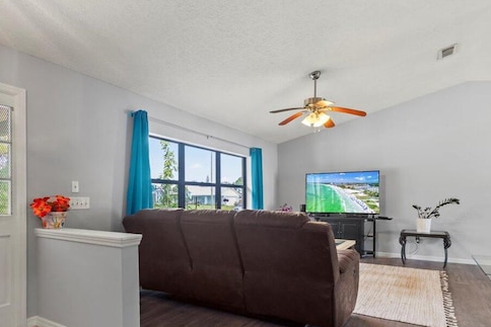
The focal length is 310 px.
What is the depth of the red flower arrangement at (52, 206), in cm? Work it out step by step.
Endpoints: (30, 207), (70, 200)
Real size ≈ 34.4 cm
Size in the image = √((70 − 30)² + (207 − 200)²) = 41 px
Distance from the camera = focal length × real size / size in the image = 310 × 34.4 / 41 = 260.1 cm
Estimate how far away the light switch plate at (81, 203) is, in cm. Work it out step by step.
Endpoints: (69, 203), (90, 203)
Real size ≈ 20.4 cm
Size in the image = 90 − 69 = 21 px
Distance from the camera = focal length × real size / size in the image = 310 × 20.4 / 21 = 301.1 cm
